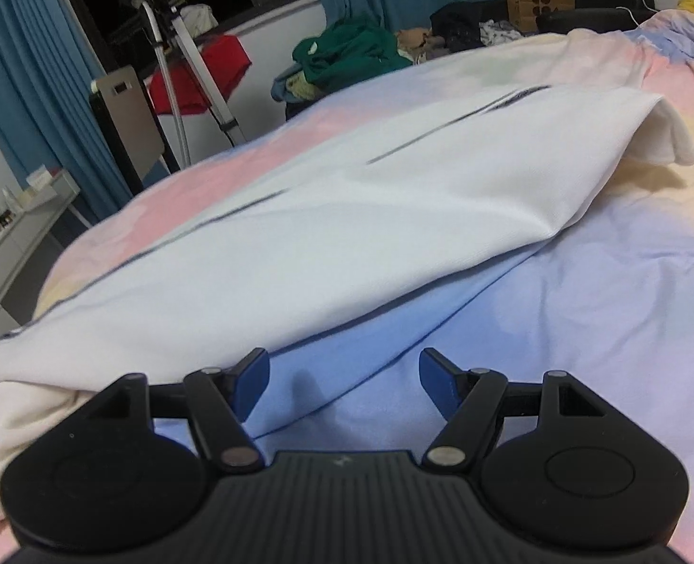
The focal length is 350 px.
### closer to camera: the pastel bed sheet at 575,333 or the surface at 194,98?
pastel bed sheet at 575,333

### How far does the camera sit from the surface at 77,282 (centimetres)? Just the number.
41.9

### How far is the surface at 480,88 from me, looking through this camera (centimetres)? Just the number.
42.0

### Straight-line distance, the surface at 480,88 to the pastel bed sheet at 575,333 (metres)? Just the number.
0.394

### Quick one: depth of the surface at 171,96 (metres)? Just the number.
0.910

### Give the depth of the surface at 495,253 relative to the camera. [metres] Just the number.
0.221

